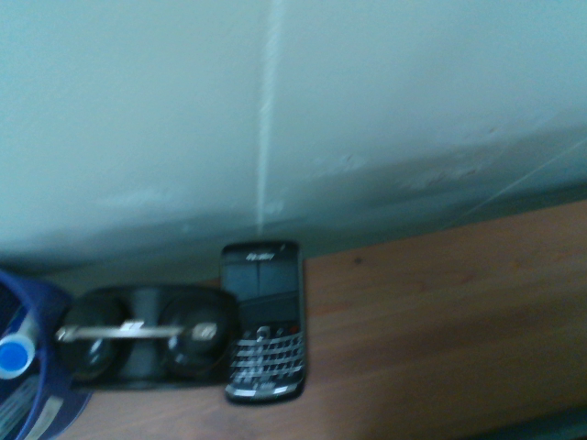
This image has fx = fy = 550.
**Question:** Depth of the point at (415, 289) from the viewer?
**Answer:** about 41.2 cm

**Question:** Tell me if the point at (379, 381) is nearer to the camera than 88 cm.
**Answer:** yes

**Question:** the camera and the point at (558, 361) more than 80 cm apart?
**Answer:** no

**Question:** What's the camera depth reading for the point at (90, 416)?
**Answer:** about 38.9 cm

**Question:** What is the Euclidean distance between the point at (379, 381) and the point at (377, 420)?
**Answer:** about 2.6 cm

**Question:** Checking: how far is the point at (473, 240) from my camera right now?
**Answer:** about 42.2 cm

